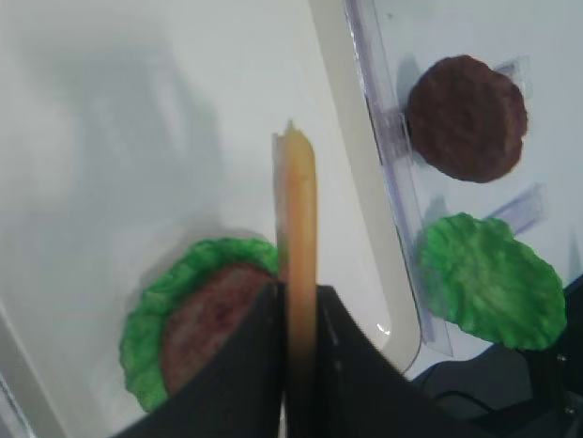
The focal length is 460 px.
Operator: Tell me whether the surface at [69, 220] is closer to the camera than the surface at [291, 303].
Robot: No
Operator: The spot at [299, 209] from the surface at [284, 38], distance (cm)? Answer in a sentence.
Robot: The real-world distance between the spot at [299, 209] and the surface at [284, 38] is approximately 23.8 cm.
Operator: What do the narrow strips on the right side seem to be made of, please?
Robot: Clear plastic
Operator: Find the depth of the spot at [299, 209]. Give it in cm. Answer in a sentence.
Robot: In camera coordinates, the spot at [299, 209] has a depth of 8.8 cm.
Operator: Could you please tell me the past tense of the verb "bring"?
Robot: Brought
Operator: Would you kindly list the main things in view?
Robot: Green leafy pieces, brown round pieces, an orange-tan piece, a white tray, clear strips, and dark gripper parts
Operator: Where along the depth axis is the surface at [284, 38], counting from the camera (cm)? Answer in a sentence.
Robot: The image puts the surface at [284, 38] at a depth of 29.6 cm.
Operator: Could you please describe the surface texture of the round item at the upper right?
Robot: Rough and bumpy
